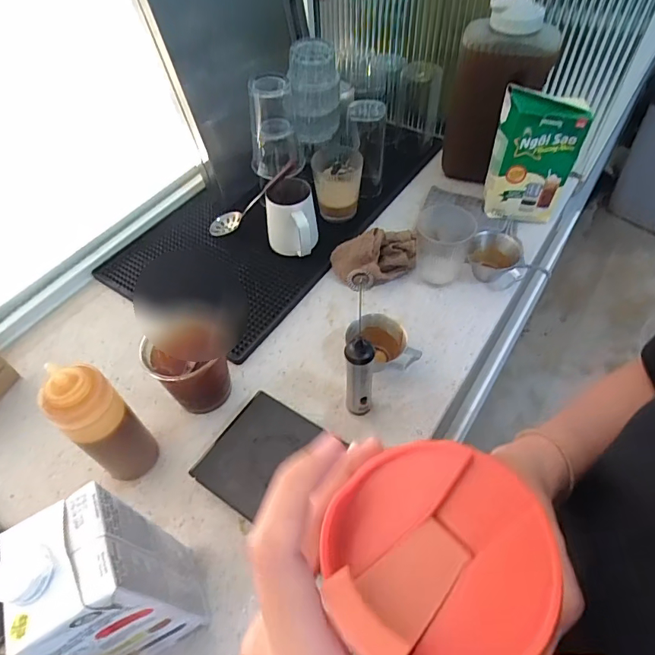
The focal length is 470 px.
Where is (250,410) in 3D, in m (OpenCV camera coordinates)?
(-0.087, 0.094, 0.532)

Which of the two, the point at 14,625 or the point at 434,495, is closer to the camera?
the point at 434,495

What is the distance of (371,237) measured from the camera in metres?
0.636

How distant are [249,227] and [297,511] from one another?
0.623 meters

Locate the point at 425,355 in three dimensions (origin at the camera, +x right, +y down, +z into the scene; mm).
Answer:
(124, 35, 595)

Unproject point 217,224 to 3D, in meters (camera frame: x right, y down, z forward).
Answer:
(-0.171, -0.160, 0.733)

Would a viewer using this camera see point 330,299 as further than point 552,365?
No

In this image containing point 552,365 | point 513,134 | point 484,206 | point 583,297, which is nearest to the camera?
point 513,134

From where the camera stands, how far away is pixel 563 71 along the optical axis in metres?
0.670

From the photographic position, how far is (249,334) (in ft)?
2.045

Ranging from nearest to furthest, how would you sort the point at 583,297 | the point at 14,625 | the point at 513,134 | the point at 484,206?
1. the point at 14,625
2. the point at 513,134
3. the point at 484,206
4. the point at 583,297

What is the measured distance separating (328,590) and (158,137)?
2.536ft

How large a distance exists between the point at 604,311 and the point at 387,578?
1.781 metres

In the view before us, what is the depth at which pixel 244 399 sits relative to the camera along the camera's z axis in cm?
56.7

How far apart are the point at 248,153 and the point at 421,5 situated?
341 mm

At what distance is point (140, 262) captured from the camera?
69.7cm

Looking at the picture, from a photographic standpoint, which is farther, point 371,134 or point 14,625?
point 371,134

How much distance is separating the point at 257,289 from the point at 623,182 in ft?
4.988

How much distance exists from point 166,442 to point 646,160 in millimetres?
1769

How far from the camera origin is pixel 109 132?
0.792 m

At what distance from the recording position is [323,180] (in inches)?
26.74

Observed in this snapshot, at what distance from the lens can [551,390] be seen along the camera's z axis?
1.419m

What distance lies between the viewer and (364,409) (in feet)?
1.773
